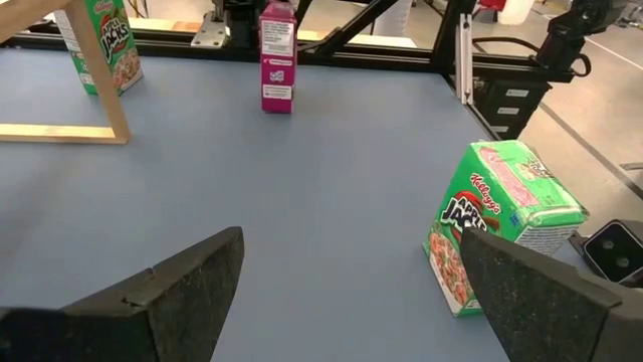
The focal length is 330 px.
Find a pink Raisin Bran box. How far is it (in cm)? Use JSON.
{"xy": [277, 21], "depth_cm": 37.0}
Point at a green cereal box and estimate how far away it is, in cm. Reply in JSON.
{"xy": [507, 199], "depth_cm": 19.1}
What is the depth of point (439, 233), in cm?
27.5
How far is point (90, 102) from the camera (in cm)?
42.4
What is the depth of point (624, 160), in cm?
210.5
